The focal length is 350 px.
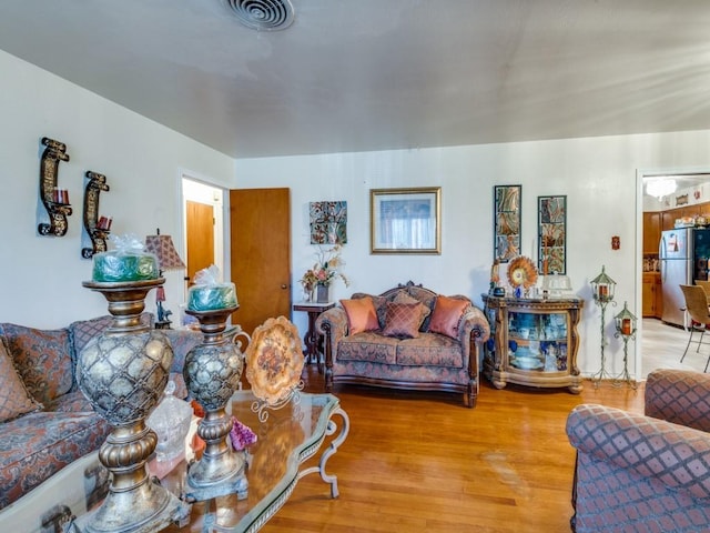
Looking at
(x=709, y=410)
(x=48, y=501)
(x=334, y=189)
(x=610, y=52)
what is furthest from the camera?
(x=334, y=189)

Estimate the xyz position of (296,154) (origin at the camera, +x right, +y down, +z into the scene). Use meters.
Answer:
(-0.69, -1.32, 4.17)

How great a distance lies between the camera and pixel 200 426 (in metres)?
1.29

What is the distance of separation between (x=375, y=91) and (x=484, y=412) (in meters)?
2.63

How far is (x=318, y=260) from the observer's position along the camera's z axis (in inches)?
166

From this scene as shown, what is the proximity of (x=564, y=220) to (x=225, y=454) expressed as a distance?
3.71 metres

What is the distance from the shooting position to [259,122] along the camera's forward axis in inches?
123

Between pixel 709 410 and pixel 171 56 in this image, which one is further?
pixel 171 56

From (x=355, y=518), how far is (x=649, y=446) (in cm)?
129

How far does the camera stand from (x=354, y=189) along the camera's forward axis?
4.10 meters

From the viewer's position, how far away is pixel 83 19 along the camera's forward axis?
5.73 ft

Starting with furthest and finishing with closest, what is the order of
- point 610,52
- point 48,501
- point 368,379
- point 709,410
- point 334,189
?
point 334,189
point 368,379
point 610,52
point 709,410
point 48,501

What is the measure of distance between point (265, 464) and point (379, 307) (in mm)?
2416

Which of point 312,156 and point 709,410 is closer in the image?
point 709,410

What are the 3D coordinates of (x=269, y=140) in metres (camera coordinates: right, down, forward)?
(-0.88, -1.29, 3.63)

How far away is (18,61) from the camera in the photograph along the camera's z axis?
211 centimetres

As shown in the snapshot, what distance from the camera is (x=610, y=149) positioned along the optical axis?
354 cm

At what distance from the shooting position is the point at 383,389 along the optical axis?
3.44 m

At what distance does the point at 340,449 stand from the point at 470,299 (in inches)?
86.6

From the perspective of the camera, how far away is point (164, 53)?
2043 millimetres

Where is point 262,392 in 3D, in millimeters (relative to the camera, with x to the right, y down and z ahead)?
(-445, 605, 1696)

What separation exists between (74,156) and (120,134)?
441 millimetres

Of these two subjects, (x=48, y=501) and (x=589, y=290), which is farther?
(x=589, y=290)
